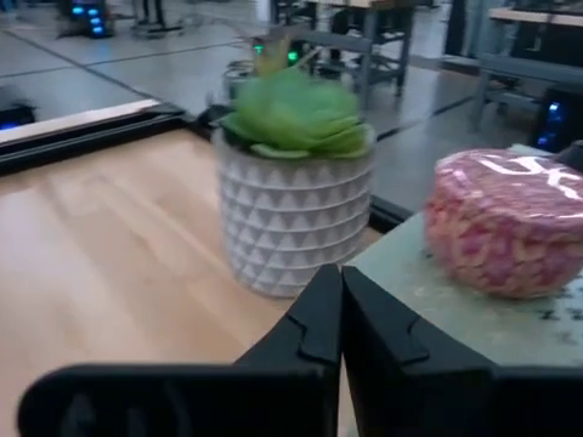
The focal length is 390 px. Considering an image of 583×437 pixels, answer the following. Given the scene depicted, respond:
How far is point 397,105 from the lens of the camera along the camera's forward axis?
341.1 centimetres

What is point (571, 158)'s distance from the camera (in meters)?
0.199

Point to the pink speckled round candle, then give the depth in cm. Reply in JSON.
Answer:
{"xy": [516, 221], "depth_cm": 12.6}

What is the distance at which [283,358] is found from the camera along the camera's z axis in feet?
0.197

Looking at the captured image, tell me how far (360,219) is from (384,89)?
378.7cm

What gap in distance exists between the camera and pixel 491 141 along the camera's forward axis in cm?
273.8

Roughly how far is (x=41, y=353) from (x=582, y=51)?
9.765 ft

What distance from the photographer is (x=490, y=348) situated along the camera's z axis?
0.135 metres

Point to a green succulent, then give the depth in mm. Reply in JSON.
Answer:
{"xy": [298, 114], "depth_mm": 257}

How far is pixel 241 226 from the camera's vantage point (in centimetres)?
31.3

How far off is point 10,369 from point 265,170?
229 mm

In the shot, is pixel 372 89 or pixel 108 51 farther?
pixel 108 51

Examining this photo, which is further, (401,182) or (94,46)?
(94,46)

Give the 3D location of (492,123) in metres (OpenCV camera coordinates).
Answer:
(1.584, -0.752, 3.036)

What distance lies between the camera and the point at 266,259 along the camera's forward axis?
31.6 cm

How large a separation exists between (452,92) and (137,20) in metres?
4.417

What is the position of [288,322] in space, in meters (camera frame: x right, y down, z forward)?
(-0.001, 0.019, 0.073)

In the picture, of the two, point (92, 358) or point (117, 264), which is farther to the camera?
point (117, 264)

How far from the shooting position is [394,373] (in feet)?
0.200
